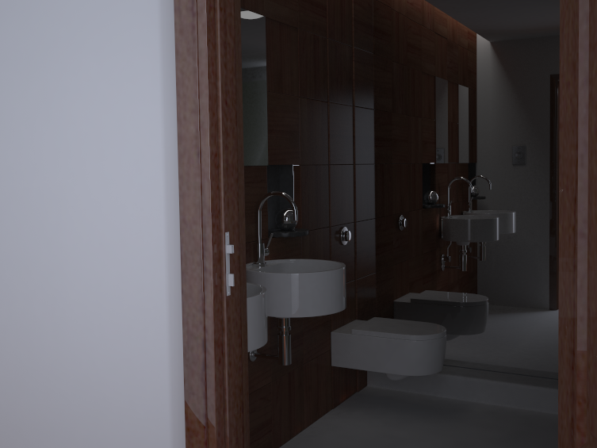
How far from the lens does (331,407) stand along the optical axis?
368cm

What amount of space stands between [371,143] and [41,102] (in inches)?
101

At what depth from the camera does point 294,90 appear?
3.25 m

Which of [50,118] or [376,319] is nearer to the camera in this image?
[50,118]

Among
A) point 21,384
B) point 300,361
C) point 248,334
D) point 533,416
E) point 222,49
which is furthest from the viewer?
point 533,416

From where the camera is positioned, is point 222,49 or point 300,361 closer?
point 222,49

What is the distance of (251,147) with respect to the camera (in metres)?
2.91

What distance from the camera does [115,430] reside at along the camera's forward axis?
170 centimetres

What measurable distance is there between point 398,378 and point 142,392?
7.24 ft

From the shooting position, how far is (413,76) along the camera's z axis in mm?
3984

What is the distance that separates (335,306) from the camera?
2707 millimetres

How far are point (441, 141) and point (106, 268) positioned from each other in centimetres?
265

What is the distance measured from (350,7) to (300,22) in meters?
0.61

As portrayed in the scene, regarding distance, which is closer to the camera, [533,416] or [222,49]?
[222,49]

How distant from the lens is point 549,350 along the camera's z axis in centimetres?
377

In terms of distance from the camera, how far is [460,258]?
155 inches

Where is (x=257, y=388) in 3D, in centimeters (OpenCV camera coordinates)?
(-18, 70, 300)

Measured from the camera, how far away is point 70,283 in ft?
5.69

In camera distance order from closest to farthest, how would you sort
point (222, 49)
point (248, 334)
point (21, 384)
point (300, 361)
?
point (222, 49)
point (21, 384)
point (248, 334)
point (300, 361)

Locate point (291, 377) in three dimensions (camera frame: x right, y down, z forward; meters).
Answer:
(-0.03, 0.71, 3.28)

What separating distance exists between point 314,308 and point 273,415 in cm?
74

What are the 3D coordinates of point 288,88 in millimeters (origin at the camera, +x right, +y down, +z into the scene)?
(-47, -618, 3192)

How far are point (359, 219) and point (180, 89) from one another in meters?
2.55
